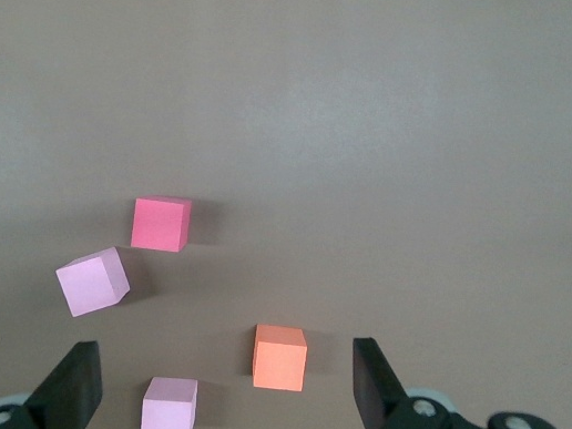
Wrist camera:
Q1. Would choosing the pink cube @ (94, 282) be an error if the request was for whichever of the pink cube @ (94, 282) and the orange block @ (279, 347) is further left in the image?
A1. no

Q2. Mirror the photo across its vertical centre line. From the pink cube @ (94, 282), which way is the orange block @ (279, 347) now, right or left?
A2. left

